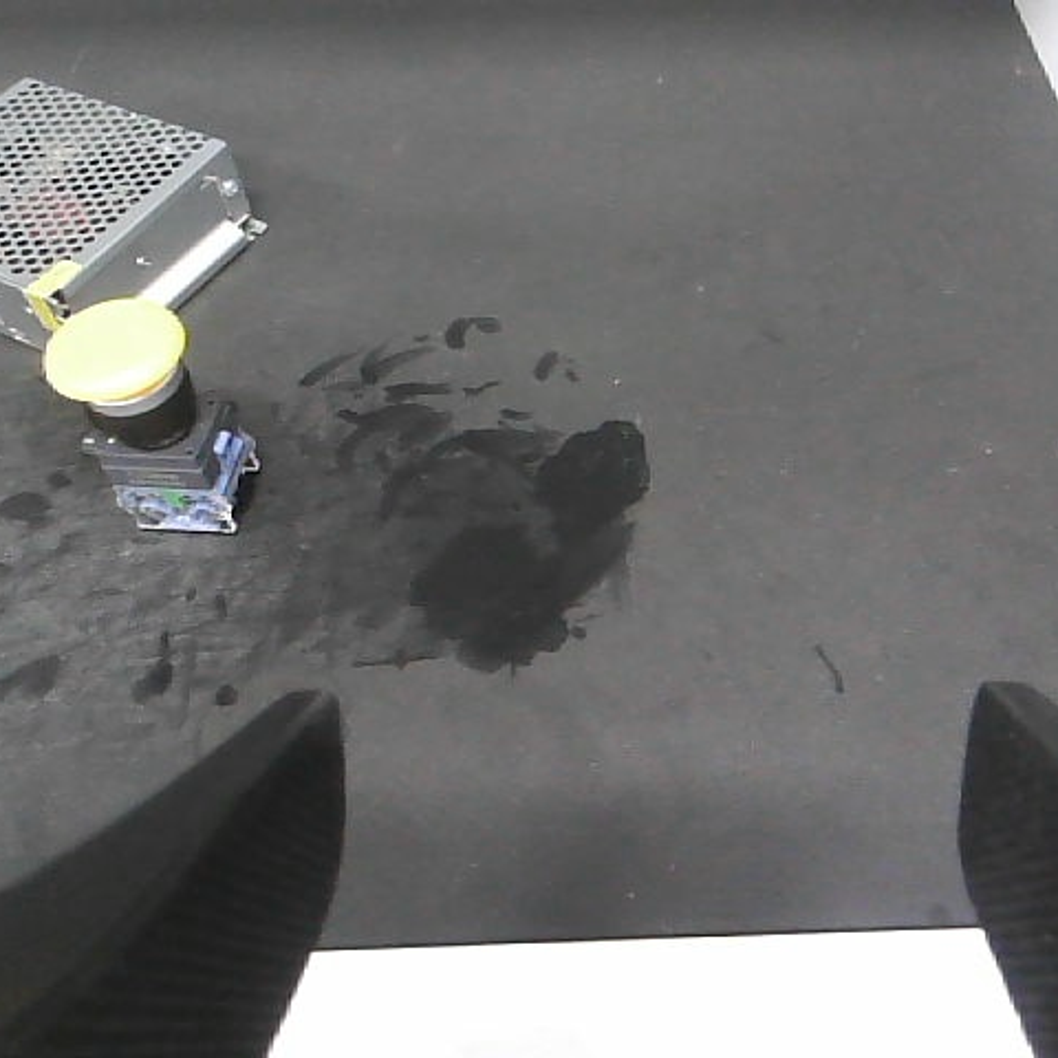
Operator: teleop here, will the yellow button fit between the pads at 3 inches open?
a: No
b: Yes
Robot: b
Operator: Depth reading at the yellow button?
a: 24.7 inches
b: 12.4 inches
Robot: b
